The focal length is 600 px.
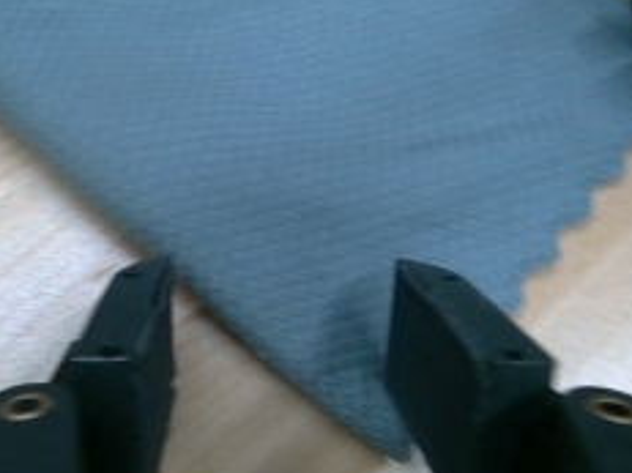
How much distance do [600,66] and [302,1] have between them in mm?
70

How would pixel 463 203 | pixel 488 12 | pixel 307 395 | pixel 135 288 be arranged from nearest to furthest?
pixel 135 288 < pixel 307 395 < pixel 463 203 < pixel 488 12

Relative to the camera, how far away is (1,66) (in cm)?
12.3

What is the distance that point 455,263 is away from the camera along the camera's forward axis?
11.3 cm

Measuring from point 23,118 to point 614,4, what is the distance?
5.56 inches

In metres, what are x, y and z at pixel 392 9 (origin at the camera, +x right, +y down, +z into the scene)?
(0.017, -0.053, 0.147)

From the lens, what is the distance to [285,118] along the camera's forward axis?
0.130 metres

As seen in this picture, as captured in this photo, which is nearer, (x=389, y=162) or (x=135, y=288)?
(x=135, y=288)

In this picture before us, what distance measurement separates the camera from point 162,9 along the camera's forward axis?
136 mm

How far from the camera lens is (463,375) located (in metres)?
0.073

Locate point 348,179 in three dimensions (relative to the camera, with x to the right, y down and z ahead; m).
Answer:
(0.006, -0.012, 0.127)

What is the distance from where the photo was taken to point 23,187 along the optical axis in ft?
0.379

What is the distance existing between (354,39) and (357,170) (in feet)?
0.114

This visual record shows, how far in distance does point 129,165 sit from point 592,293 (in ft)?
0.314

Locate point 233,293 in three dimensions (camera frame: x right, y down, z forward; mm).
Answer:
(-16, 11, 112)

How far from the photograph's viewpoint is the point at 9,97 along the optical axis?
4.74 inches

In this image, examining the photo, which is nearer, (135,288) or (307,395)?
(135,288)

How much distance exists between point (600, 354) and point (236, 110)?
0.284 feet

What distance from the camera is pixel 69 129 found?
0.393 ft

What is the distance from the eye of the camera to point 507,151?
13.6cm

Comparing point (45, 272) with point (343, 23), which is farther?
point (343, 23)

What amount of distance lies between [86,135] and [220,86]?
31 millimetres

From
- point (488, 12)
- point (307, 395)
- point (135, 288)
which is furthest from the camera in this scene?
point (488, 12)
